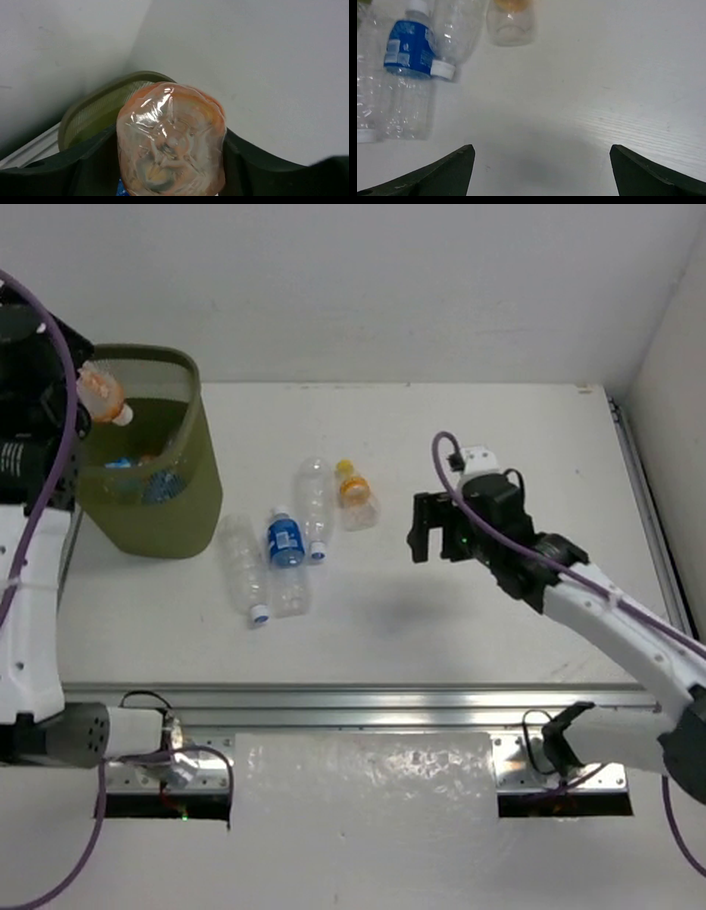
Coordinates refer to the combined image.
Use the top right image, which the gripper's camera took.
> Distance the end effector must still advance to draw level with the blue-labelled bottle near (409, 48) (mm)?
197 millimeters more.
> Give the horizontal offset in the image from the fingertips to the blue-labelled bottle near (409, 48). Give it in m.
Something like 0.183 meters left.
